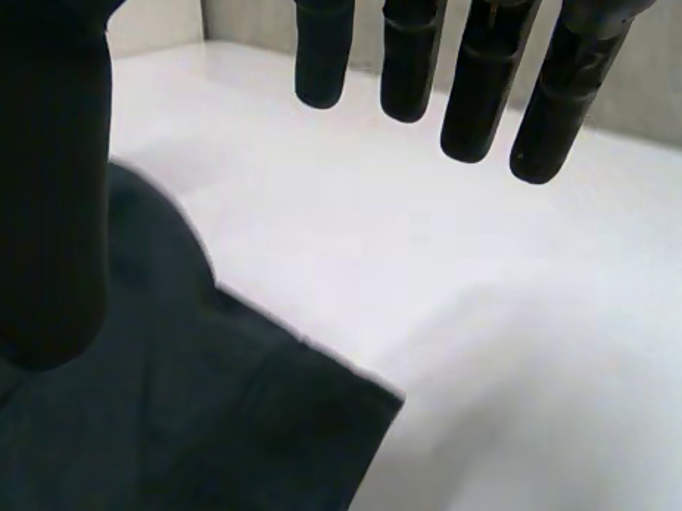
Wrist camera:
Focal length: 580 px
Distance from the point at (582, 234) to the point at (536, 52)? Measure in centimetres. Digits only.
28.4
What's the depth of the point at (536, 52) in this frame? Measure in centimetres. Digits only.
61.5
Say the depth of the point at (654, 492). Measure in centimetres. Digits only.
23.0
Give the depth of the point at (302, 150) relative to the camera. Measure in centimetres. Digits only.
53.2
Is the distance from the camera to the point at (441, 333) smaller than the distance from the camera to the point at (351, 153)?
yes
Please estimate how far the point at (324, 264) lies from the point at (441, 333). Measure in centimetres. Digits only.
9.4
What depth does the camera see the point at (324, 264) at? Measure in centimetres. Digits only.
37.2
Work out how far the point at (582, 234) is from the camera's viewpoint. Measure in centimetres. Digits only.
41.1
